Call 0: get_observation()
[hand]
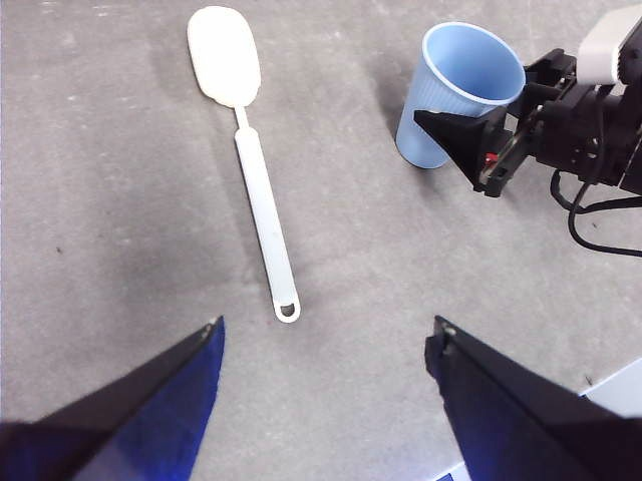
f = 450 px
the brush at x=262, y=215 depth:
36.2 centimeters
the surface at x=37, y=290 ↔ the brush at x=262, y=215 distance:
16.4 centimeters
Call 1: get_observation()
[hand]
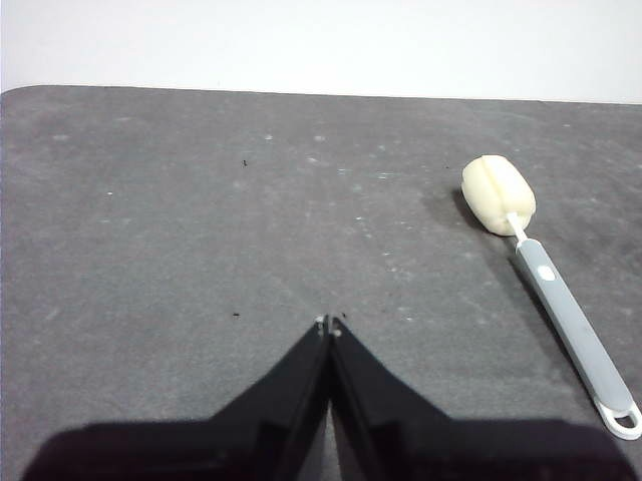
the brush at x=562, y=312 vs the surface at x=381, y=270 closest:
the brush at x=562, y=312
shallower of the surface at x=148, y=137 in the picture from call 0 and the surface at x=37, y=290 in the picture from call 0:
the surface at x=37, y=290 in the picture from call 0
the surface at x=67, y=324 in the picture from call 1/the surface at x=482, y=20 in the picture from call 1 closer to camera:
the surface at x=67, y=324 in the picture from call 1
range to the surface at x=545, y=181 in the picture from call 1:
52.5 centimeters
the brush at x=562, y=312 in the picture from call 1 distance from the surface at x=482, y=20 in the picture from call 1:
56.2 centimeters
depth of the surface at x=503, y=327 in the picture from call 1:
31.4 centimeters
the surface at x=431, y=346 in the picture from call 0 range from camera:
11.4 centimeters
